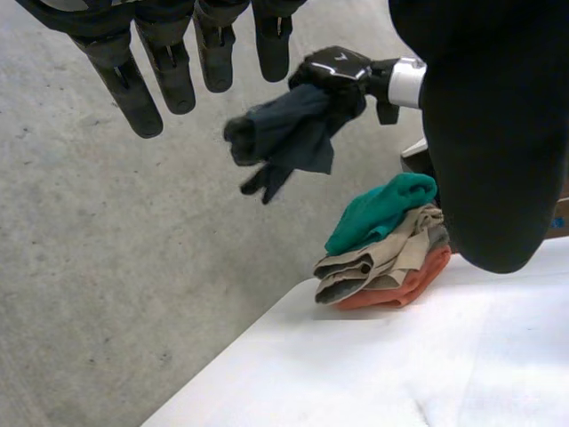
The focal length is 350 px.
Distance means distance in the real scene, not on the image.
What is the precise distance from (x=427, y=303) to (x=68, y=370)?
2.018 ft

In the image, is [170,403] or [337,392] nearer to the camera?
[337,392]

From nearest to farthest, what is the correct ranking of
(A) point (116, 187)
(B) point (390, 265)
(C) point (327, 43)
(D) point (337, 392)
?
(D) point (337, 392) < (B) point (390, 265) < (A) point (116, 187) < (C) point (327, 43)

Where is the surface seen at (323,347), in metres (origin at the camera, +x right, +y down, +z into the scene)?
(0.065, 0.227, 0.603)

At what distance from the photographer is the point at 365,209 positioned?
1.981 feet

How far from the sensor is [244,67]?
3.511 feet

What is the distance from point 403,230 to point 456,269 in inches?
6.17

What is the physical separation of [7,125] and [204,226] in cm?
41.5

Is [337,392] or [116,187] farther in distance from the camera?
[116,187]

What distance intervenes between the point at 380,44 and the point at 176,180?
156.5 cm

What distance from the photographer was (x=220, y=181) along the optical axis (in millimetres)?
907

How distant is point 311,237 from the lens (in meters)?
1.107

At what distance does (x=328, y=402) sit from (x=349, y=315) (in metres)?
0.226

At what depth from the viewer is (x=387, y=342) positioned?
0.531 meters

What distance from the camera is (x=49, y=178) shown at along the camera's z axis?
0.631 meters

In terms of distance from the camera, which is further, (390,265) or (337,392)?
(390,265)

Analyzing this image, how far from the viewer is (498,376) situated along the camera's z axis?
38.2 cm

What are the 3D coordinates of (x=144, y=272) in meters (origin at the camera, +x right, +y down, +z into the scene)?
(-0.288, 0.115, 0.713)

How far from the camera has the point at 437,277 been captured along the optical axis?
0.649m

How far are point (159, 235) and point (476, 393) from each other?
0.629 m

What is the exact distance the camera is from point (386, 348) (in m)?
0.520

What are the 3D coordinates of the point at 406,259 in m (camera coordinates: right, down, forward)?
(0.197, 0.069, 0.565)

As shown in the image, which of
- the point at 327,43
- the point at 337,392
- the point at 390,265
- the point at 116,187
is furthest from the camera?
the point at 327,43
